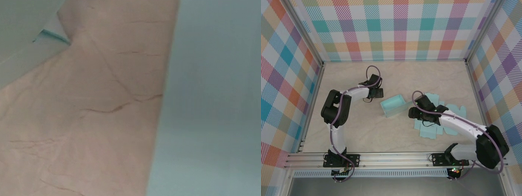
| estimated 3D distance, point (129, 38) to point (88, 186) | 8.9 centimetres |
| depth separation point (250, 103) to point (29, 87) | 2.6 centimetres |
| camera-to-sheet located at (255, 78) distance | 15.1 centimetres |
